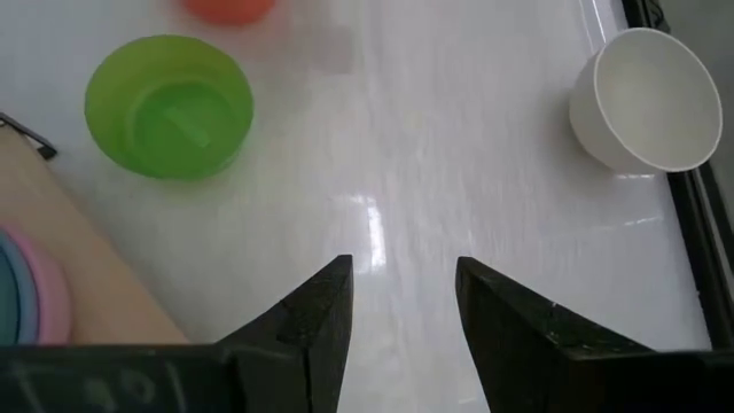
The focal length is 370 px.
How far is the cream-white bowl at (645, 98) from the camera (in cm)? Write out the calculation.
True size ≈ 15.3 cm
Edge pixels: (596, 159), (699, 61)
Size in pixels = √((699 − 596)² + (159 − 61)²) = 142 px
Distance = focal length × true size / size in pixels = 370 × 15.3 / 142 = 39.9 cm
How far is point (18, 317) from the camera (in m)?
0.164
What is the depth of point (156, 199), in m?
0.309
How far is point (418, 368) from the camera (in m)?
0.321
